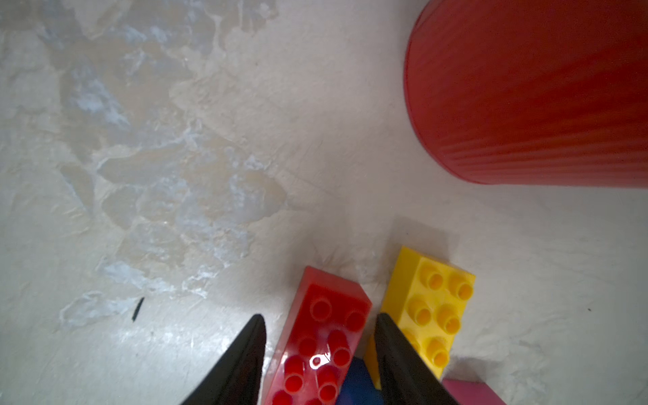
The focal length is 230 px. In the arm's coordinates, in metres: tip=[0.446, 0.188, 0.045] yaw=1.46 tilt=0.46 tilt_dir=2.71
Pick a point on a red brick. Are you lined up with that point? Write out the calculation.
Red brick: at (326, 344)
Spot straight below the gripper: (320, 324)
Offset right in the image ≈ 0.003 m
Offset up in the image ≈ -0.010 m
Image right, in the arm's axes = (cos(yaw), sin(yaw)) = (cos(1.46), sin(1.46)) = (0.111, 0.994)
Image up, in the arm's axes = (-sin(yaw), cos(yaw)) = (-0.994, 0.111)
Move = offset right × image right + offset up × image up = 0.003 × (0.111, 0.994) + (-0.010) × (-0.994, 0.111) = (0.010, 0.002) m
New position = tip + move = (0.446, 0.188) + (0.010, 0.002) = (0.456, 0.190) m
Length of the move = √(0.010² + 0.002²) = 0.010 m
Lined up (within 0.02 m)? 0.010 < 0.02, so yes
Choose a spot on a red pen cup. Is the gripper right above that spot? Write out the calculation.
Red pen cup: at (526, 88)
Spot straight below the gripper: (320, 324)
Offset right in the image ≈ 0.054 m
Offset up in the image ≈ 0.082 m
Image right, in the arm's axes = (cos(yaw), sin(yaw)) = (cos(1.46), sin(1.46)) = (0.111, 0.994)
Image up, in the arm's axes = (-sin(yaw), cos(yaw)) = (-0.994, 0.111)
Move = offset right × image right + offset up × image up = 0.054 × (0.111, 0.994) + 0.082 × (-0.994, 0.111) = (-0.076, 0.063) m
New position = tip + move = (0.446, 0.188) + (-0.076, 0.063) = (0.370, 0.251) m
Length of the move = √((-0.076)² + 0.063²) = 0.099 m
Lined up (within 0.02 m)? 0.099 ≥ 0.02, so no
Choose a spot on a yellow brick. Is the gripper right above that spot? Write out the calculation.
Yellow brick: at (431, 308)
Spot straight below the gripper: (320, 324)
Offset right in the image ≈ 0.055 m
Offset up in the image ≈ 0.002 m
Image right, in the arm's axes = (cos(yaw), sin(yaw)) = (cos(1.46), sin(1.46)) = (0.111, 0.994)
Image up, in the arm's axes = (-sin(yaw), cos(yaw)) = (-0.994, 0.111)
Move = offset right × image right + offset up × image up = 0.055 × (0.111, 0.994) + 0.002 × (-0.994, 0.111) = (0.004, 0.055) m
New position = tip + move = (0.446, 0.188) + (0.004, 0.055) = (0.450, 0.243) m
Length of the move = √(0.004² + 0.055²) = 0.055 m
Lined up (within 0.02 m)? 0.055 ≥ 0.02, so no
